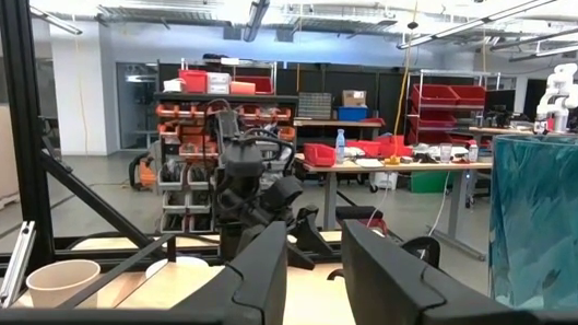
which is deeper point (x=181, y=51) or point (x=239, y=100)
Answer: point (x=181, y=51)
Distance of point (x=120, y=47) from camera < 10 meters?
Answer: yes
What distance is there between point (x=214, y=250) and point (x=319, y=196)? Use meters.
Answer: 3.21 meters
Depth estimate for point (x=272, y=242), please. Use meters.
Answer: 0.09 meters
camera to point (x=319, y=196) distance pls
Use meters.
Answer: 3.91 meters
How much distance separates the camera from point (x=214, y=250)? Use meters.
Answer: 0.74 meters
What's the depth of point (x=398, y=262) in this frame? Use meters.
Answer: 0.08 meters
